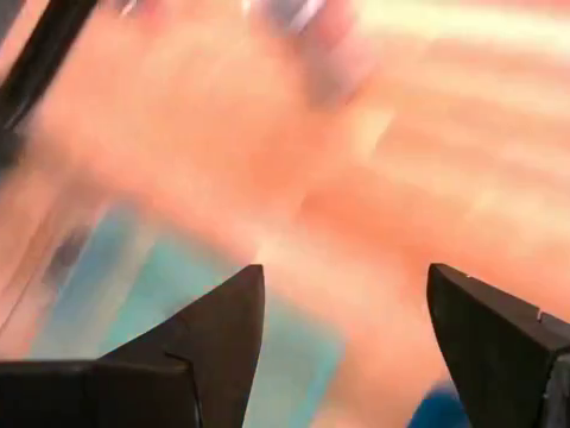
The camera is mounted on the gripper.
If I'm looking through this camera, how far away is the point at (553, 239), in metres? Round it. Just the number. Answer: 0.27
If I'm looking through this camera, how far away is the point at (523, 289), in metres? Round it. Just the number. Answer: 0.27
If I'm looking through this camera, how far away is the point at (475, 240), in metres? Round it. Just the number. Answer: 0.29
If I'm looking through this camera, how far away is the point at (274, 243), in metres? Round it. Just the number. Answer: 0.37
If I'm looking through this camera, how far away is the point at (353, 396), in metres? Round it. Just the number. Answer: 0.30
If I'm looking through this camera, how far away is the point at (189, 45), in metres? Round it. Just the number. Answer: 0.49
